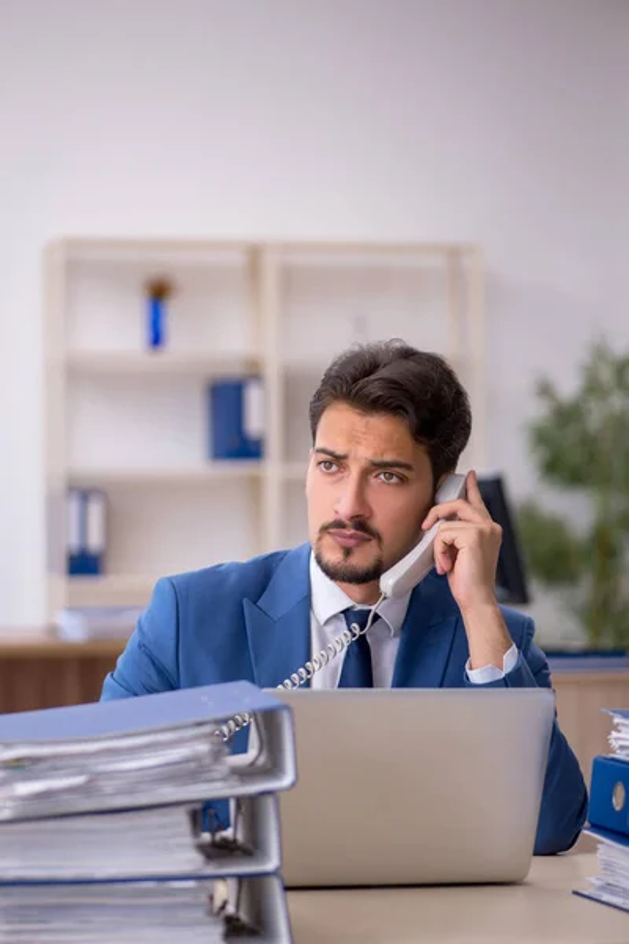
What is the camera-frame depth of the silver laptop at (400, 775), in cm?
146.2
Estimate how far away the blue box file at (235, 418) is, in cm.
583.6
